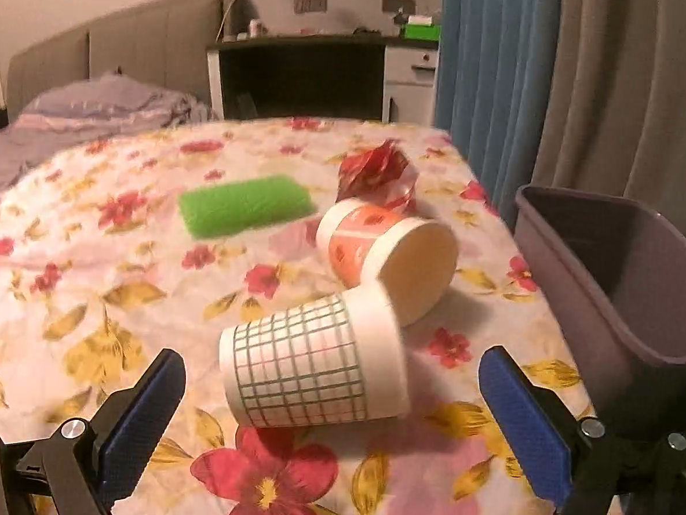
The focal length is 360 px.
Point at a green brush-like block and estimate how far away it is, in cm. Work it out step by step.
Location: (227, 209)
Opposite edges: (184, 219), (306, 189)
Span in the image = √((306 − 184)² + (219 − 189)²) = 126 px
Actual span ≈ 11.9 cm
Distance = focal length × actual span ÷ span in the image = 360 × 11.9 ÷ 126 = 34.0 cm
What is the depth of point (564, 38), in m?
0.36
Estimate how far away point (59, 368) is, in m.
0.18
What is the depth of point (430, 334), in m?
0.22
